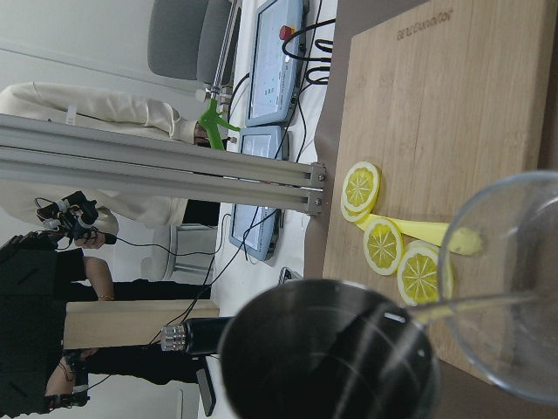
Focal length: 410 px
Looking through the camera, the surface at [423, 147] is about 384 millimetres away.
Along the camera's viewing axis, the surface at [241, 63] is 1151 millimetres out.
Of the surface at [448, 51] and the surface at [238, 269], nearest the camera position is the surface at [448, 51].
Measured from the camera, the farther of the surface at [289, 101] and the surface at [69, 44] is the surface at [69, 44].
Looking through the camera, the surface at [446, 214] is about 354 millimetres away.
